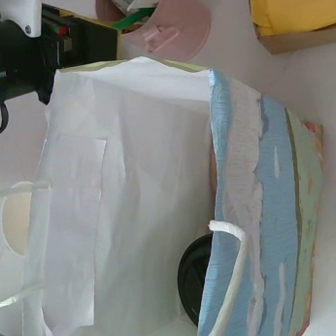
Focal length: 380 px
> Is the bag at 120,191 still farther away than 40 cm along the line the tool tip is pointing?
no
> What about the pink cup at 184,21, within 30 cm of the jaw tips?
no
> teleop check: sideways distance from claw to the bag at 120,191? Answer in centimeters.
left: 4.0 cm
